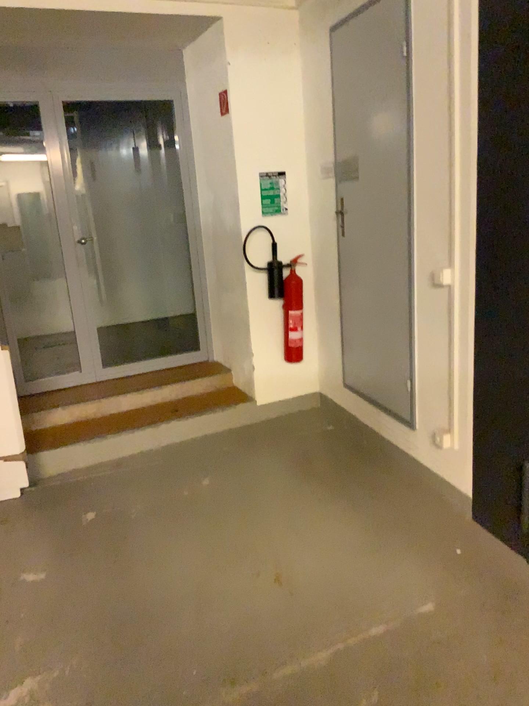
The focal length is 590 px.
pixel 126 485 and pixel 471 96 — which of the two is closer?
pixel 471 96

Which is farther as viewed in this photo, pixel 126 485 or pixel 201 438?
pixel 201 438

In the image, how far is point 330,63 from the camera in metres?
3.46

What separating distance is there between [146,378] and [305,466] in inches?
61.7

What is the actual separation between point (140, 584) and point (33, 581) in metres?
0.49

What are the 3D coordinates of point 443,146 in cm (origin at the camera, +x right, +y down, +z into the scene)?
(78, -86, 254)

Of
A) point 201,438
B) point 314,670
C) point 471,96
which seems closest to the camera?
point 314,670

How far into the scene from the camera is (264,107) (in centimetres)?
378

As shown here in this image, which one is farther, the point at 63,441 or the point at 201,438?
the point at 201,438

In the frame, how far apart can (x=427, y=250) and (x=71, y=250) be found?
2543 mm

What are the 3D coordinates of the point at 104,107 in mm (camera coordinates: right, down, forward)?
(-1105, -1654, 4105)

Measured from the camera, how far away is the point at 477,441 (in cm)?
267

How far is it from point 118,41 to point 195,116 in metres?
0.73

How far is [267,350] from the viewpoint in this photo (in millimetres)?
4121

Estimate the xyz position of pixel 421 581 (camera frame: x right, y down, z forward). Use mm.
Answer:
(648, 968, 2412)

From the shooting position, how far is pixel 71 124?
159 inches

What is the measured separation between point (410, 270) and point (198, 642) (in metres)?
1.90

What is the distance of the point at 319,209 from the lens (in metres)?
3.92

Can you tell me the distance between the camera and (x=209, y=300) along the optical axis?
4.54m

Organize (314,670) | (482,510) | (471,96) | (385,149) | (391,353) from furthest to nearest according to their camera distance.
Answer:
1. (391,353)
2. (385,149)
3. (482,510)
4. (471,96)
5. (314,670)

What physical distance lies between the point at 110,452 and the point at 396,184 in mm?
2321

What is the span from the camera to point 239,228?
3.89 m

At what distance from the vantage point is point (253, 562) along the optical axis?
8.56ft
